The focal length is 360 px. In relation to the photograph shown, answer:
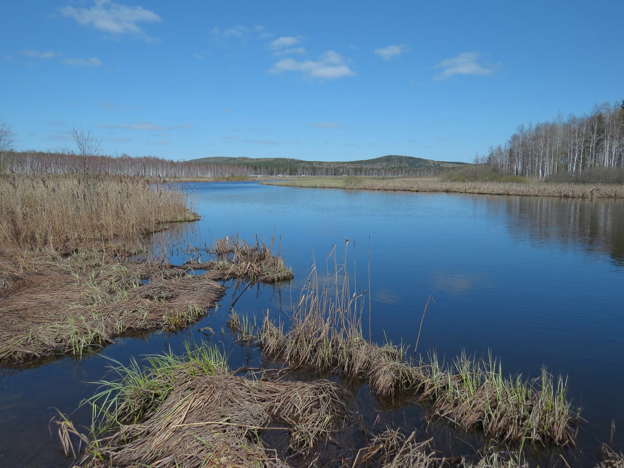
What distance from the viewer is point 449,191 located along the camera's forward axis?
1422 inches

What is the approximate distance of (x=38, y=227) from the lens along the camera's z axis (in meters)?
9.88

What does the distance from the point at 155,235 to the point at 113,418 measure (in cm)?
1094

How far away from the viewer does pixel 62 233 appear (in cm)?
1014

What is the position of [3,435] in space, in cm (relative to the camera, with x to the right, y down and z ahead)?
(-266, 173, 308)

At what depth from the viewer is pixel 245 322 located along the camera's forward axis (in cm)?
549

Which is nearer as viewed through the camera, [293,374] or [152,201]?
[293,374]

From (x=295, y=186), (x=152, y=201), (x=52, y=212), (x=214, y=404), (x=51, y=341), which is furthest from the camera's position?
(x=295, y=186)

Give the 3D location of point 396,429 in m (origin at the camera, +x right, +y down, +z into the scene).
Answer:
(0.76, 1.76, 3.24)

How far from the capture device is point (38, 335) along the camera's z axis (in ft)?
15.4

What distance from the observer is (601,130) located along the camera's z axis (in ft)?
140

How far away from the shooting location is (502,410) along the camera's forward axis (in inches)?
126

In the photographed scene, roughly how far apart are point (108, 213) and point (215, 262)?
4950 mm

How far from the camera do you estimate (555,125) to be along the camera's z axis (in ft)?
154

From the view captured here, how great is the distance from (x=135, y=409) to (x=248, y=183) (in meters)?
77.1

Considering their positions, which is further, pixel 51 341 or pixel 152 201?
pixel 152 201

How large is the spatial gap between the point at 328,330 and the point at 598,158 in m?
51.8

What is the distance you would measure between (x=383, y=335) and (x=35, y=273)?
634cm

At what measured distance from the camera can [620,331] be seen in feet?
17.7

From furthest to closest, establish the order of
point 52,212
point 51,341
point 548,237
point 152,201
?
point 152,201 > point 548,237 > point 52,212 > point 51,341

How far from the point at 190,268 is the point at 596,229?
15.0 metres

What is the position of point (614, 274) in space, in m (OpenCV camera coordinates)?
(7.06, 0.94, 8.34)

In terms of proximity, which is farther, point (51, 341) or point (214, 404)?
point (51, 341)
